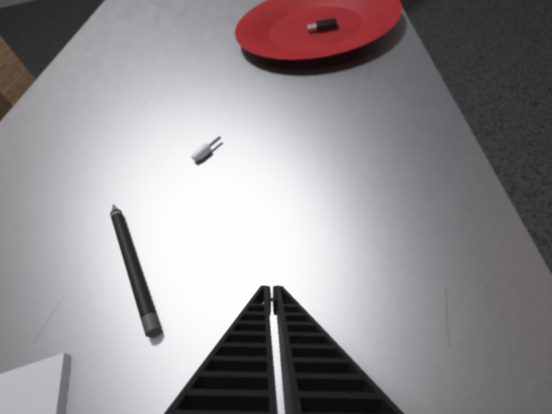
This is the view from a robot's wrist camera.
shift to point the fingers at the plug seen at (x=204, y=149)	62 millimetres left; 71 millimetres up.
the plug seen at (x=324, y=25) lateral side vs the fingertips	Right.
remaining gripper advance to the pen	57 millimetres.
Aim at the tile image vertical direction	Down.
the pen lateral displacement relative to the gripper	102 millimetres left.
the plug seen at (x=204, y=149) forward offset from the fingertips along the gripper's axis	161 millimetres.
